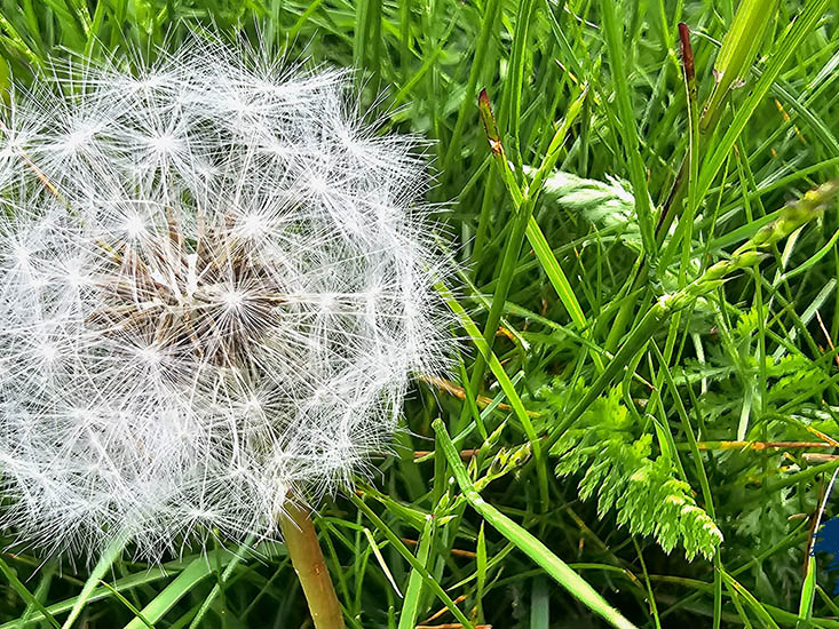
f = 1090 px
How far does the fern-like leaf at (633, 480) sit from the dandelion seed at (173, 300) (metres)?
0.042 meters
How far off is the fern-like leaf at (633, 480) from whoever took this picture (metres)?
0.093 meters
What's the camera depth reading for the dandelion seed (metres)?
0.093 meters
